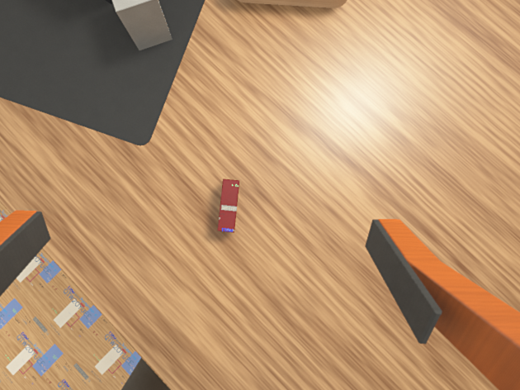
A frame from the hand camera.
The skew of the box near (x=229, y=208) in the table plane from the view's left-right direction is 85 deg.
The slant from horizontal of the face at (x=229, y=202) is 0 deg.
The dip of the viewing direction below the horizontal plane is 84 deg.
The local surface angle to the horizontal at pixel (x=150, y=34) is 90 deg.
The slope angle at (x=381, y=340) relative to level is 0 deg.
